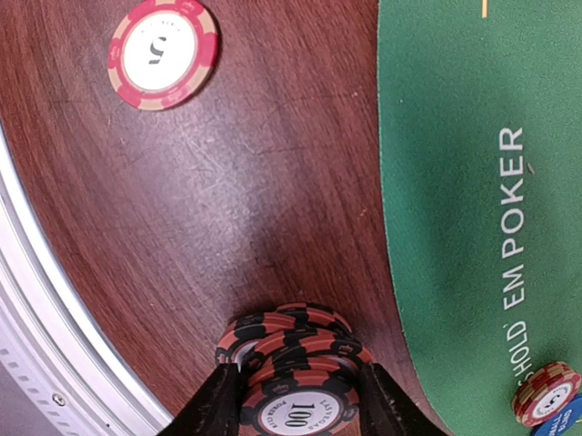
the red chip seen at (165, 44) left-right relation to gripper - left
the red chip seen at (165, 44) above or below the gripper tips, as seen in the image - above
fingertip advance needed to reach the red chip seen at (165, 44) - 33 mm
